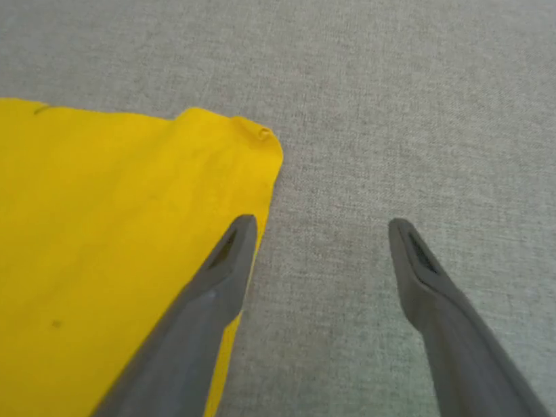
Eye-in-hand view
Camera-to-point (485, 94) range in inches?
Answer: 5.7 inches
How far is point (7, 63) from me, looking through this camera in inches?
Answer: 6.1 inches
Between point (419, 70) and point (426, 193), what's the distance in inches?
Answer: 2.6 inches
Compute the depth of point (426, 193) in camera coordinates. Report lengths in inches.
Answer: 5.0 inches
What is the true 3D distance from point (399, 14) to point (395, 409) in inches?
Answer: 7.1 inches
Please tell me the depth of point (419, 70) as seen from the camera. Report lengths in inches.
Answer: 6.0 inches
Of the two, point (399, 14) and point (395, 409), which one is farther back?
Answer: Point (399, 14)
